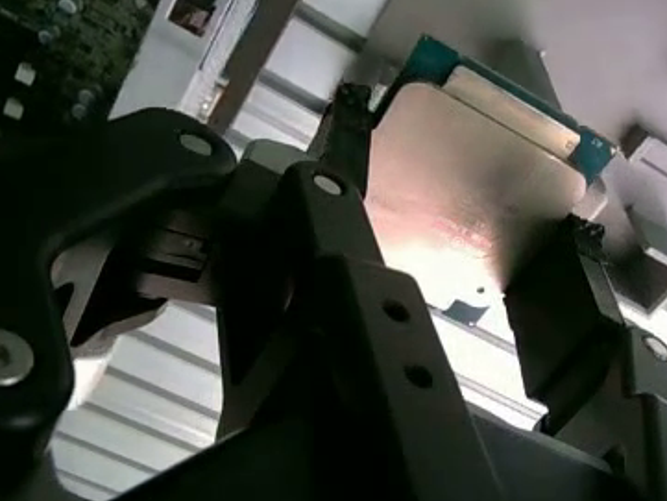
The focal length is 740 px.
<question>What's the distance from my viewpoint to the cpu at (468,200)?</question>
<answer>In camera coordinates, the cpu at (468,200) has a depth of 14.2 cm.</answer>
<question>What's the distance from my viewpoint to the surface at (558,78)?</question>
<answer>In camera coordinates, the surface at (558,78) has a depth of 36.0 cm.</answer>
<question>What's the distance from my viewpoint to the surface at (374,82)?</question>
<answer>In camera coordinates, the surface at (374,82) has a depth of 37.1 cm.</answer>
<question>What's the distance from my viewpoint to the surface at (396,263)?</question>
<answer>In camera coordinates, the surface at (396,263) has a depth of 15.1 cm.</answer>
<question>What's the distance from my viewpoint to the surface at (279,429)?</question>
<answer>In camera coordinates, the surface at (279,429) has a depth of 7.6 cm.</answer>
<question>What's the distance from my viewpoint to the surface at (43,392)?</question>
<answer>In camera coordinates, the surface at (43,392) has a depth of 6.6 cm.</answer>
